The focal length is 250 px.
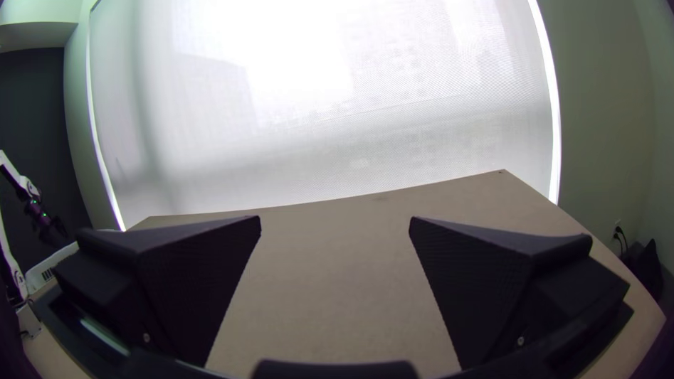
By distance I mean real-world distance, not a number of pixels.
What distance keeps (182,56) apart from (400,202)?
78.7 centimetres

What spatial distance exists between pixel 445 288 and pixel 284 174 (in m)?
0.640

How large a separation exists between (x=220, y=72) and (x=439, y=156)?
26.34 inches

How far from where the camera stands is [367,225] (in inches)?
16.97

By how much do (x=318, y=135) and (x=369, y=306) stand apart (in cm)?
47.6

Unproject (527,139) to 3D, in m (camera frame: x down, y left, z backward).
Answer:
(-0.129, -0.557, -0.546)

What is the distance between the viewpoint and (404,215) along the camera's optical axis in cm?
43.3

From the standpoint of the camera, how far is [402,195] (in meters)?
0.523

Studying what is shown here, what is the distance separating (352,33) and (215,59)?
0.413 m

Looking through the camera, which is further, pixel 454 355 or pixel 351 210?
pixel 351 210

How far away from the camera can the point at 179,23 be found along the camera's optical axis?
0.551 metres

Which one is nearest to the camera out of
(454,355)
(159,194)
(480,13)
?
(454,355)

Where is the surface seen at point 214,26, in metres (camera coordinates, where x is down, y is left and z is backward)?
(-0.482, 0.377, -0.550)

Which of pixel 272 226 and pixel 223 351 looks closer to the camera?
pixel 223 351

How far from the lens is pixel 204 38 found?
56.7cm

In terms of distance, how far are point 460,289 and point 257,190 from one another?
2.315ft

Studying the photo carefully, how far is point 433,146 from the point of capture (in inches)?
23.58

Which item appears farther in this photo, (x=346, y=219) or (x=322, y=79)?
(x=322, y=79)

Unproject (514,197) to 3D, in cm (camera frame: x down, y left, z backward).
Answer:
(2.5, -32.4, -36.3)

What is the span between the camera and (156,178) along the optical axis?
777mm

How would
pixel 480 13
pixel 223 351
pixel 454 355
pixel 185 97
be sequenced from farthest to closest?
1. pixel 185 97
2. pixel 480 13
3. pixel 223 351
4. pixel 454 355

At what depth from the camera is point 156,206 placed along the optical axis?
2.718 ft

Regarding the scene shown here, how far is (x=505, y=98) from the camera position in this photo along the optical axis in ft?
1.706
